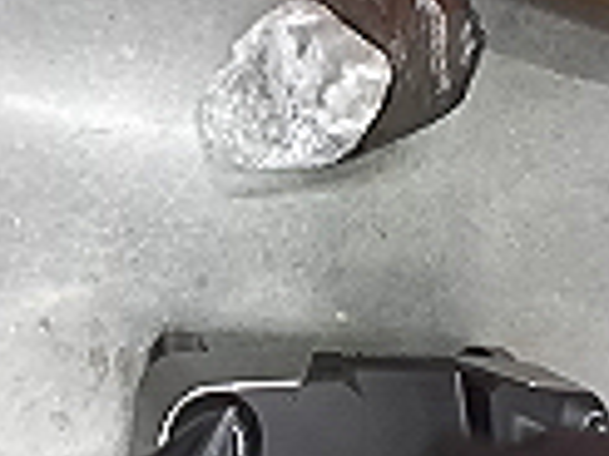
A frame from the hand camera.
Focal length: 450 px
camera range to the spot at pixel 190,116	0.77 metres
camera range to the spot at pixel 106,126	0.72 metres
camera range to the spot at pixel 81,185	0.69 metres
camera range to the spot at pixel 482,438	0.61 metres
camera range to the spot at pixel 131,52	0.74 metres
